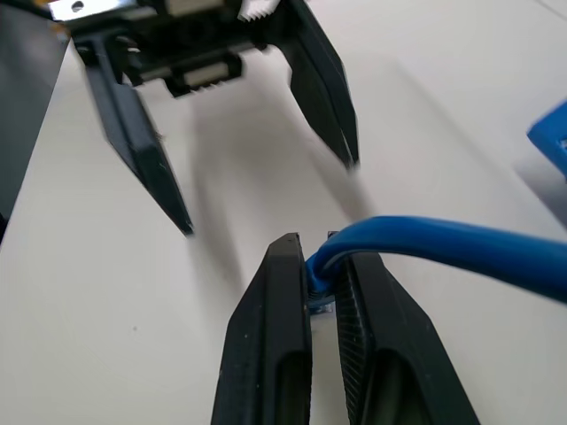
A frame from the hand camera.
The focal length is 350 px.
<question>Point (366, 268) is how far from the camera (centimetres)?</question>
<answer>7.3 cm, roughly.</answer>
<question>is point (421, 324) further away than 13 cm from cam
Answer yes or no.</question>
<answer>no</answer>
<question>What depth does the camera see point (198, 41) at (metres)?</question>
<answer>The camera is 0.144 m from point (198, 41).</answer>
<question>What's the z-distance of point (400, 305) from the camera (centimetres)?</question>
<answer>Point (400, 305) sits about 6.6 cm away.</answer>
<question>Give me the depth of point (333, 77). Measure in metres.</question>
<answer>Somewhere near 0.141 m.</answer>
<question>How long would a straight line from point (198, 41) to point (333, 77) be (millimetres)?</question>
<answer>It comes to 58 mm.</answer>
